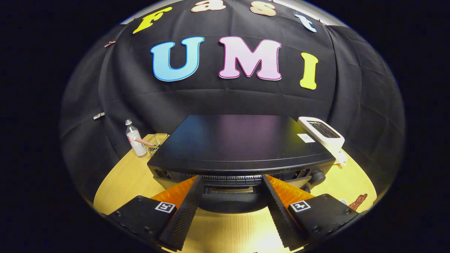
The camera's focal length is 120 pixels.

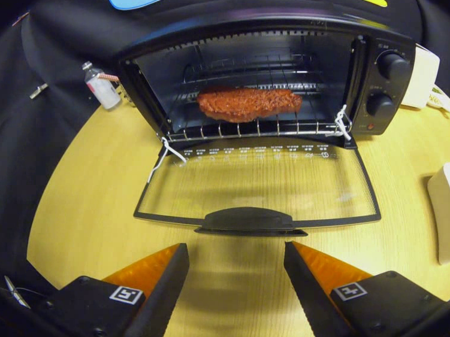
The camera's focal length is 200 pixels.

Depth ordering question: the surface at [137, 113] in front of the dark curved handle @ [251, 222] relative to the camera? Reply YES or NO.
NO
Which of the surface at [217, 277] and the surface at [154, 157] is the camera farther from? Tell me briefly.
It would be the surface at [154, 157].
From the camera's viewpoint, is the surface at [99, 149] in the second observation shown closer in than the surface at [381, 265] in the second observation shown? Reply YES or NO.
NO
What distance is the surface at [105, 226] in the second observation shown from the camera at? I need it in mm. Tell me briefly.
I'd estimate 283 mm.
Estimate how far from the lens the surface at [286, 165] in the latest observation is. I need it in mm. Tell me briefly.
About 254 mm.
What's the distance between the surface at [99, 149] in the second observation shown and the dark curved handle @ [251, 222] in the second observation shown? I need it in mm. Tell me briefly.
The distance is about 410 mm.
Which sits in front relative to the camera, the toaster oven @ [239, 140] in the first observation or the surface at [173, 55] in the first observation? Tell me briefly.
That would be the toaster oven @ [239, 140] in the first observation.
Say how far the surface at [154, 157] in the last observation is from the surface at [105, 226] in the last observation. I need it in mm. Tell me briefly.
169 mm
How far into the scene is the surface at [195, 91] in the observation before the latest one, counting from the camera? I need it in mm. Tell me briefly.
631 mm, roughly.
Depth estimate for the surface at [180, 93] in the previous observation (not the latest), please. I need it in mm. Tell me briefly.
I'd estimate 626 mm.
